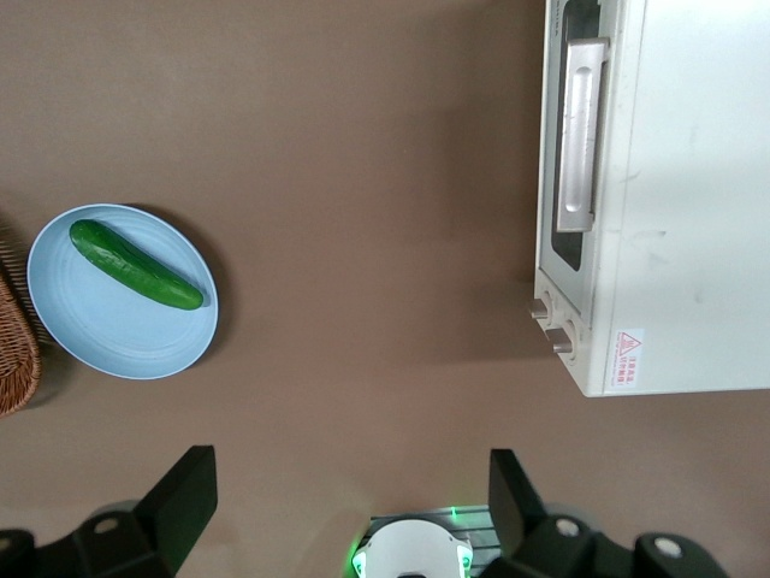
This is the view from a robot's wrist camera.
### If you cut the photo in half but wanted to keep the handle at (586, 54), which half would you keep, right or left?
right

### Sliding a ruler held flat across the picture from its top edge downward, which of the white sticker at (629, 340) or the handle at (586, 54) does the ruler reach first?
the handle

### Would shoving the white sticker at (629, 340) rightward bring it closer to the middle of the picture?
no

